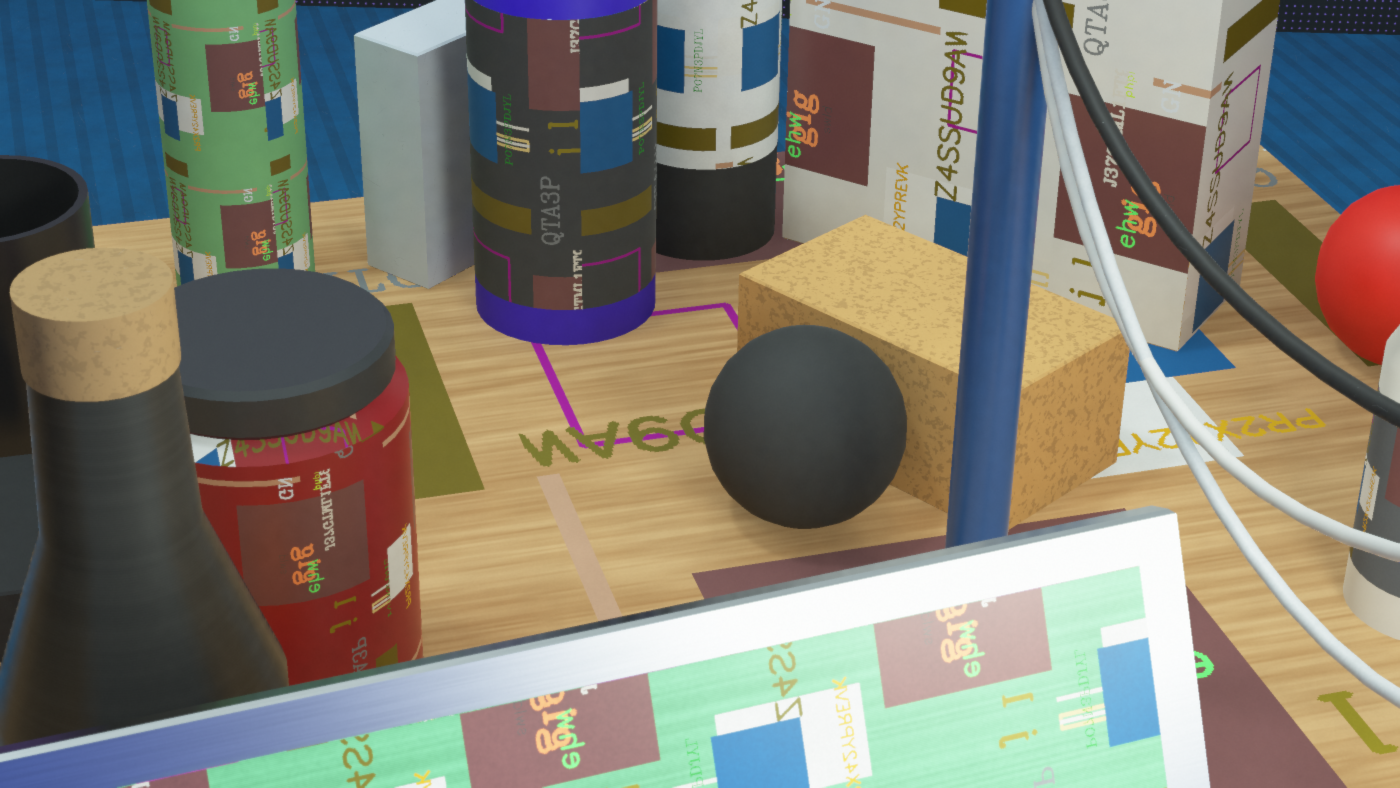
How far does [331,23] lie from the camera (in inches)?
133.34

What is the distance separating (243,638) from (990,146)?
0.823ft

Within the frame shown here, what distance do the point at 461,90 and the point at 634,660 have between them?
54.5 centimetres

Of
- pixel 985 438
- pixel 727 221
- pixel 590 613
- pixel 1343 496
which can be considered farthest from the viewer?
pixel 727 221

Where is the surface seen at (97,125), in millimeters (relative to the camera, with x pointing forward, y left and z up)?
(3081, 756, 337)

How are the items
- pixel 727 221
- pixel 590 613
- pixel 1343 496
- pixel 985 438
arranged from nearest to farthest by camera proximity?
pixel 985 438 < pixel 590 613 < pixel 1343 496 < pixel 727 221

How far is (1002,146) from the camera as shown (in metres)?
0.641

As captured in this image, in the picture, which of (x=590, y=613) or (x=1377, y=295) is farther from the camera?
(x=1377, y=295)

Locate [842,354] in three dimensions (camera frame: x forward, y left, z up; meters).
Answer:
(0.784, -0.045, 0.013)

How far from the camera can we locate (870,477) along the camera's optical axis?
0.784 meters

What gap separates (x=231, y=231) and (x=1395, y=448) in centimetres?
42.8

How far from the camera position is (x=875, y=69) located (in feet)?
3.081

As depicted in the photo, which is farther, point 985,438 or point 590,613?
point 590,613

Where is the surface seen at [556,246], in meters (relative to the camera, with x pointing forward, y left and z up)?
(0.898, 0.052, 0.054)

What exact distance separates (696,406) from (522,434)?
65 millimetres

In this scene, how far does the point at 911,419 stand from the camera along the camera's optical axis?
2.682ft

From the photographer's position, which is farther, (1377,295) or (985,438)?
(1377,295)

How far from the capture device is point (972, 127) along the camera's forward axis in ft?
3.041

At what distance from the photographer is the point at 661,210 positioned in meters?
0.975

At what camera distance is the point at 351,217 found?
101.0 centimetres

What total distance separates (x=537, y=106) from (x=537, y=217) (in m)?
0.044

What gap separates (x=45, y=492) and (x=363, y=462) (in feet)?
0.633

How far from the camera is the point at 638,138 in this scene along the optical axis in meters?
0.892
